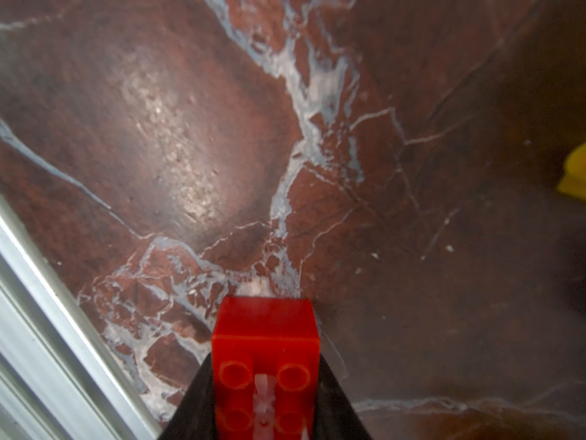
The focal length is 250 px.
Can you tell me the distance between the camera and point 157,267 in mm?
82

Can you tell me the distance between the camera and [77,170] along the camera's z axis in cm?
7.0

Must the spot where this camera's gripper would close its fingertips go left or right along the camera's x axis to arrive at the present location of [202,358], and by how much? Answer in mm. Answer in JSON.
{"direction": "left", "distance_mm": 23}

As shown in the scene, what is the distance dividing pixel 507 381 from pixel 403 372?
3.9 centimetres

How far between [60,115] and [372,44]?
91 mm

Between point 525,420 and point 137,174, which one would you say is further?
point 525,420

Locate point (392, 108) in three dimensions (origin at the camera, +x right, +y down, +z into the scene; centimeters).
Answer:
(2.7, -2.9, 7.4)

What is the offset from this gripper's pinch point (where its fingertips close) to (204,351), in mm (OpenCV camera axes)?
(-21, -3, 0)

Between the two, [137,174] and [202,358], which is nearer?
[137,174]

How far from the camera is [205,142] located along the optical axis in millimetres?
71

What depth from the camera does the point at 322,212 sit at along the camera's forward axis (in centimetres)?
8.1

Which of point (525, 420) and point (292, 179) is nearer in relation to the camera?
point (292, 179)

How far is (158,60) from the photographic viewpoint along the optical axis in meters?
0.064

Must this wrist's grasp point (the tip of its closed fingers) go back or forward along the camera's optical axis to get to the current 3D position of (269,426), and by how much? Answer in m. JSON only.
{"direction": "back", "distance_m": 0.017}

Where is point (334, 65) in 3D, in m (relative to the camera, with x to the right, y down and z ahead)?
(0.011, -0.039, 0.069)

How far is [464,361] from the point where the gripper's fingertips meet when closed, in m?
0.078

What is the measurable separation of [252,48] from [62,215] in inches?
3.10

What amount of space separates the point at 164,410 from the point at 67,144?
0.106 metres

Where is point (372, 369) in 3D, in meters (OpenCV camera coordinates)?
(0.030, 0.054, 0.100)

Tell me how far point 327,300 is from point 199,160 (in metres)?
0.062

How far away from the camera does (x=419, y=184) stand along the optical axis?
8.1 centimetres

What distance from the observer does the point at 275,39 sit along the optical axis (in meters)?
0.066

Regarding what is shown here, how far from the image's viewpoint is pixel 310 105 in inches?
2.81

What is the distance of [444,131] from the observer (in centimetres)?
7.7

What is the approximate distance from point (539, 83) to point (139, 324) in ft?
0.468
